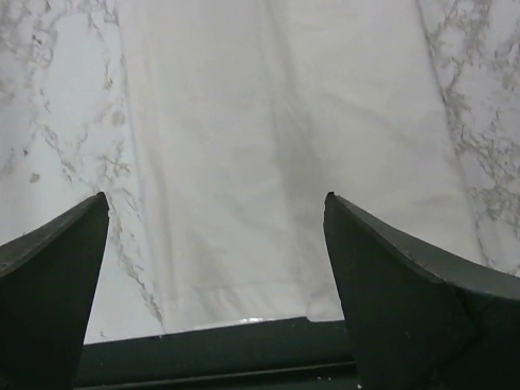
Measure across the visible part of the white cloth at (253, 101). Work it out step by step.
True size ~ 21.4 cm
Edges: (132, 120), (432, 75)
Size in the image = sqrt((432 - 132)**2 + (120 - 75)**2) = 303 px
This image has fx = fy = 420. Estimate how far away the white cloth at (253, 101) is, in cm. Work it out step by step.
Depth = focal length * true size / size in the image = 420 * 21.4 / 303 = 29.7 cm
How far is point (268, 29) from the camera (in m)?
0.30
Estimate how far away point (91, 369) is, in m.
0.32
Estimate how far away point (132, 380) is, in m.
0.31
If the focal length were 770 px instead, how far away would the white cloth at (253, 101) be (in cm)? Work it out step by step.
Depth = focal length * true size / size in the image = 770 * 21.4 / 303 = 54.4 cm
